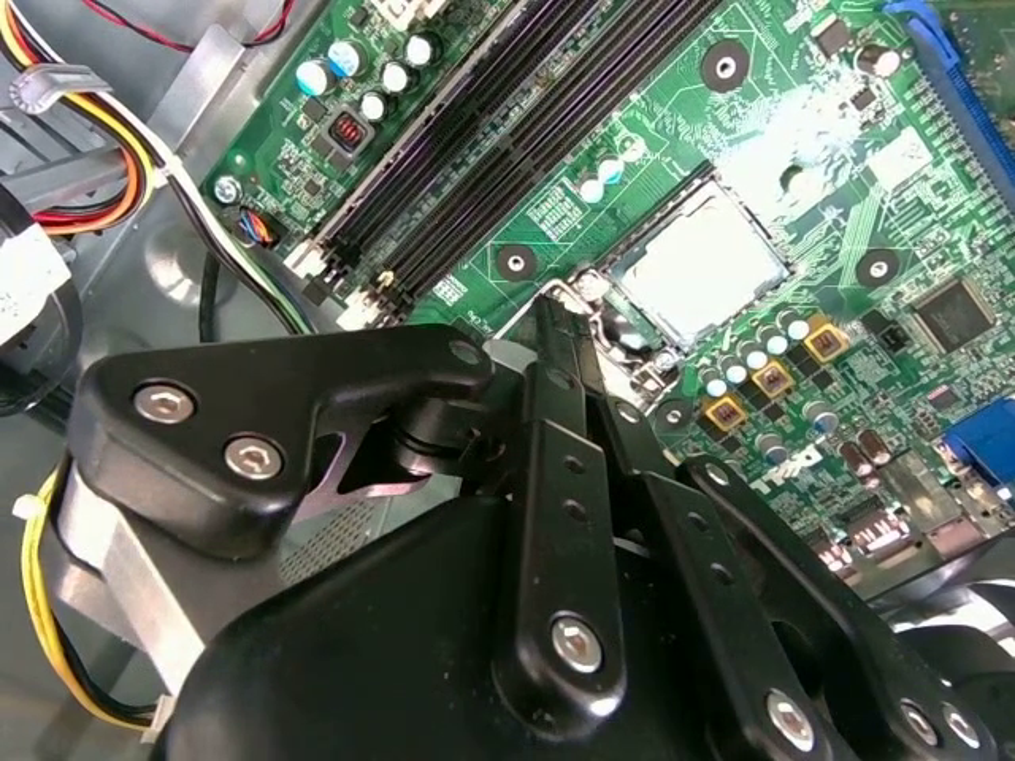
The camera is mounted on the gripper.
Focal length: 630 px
Any cpu in view? (yes/no) yes
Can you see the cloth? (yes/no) no
At which pixel can you see a green board, and how far away, in meters? (494, 278), 0.191 meters
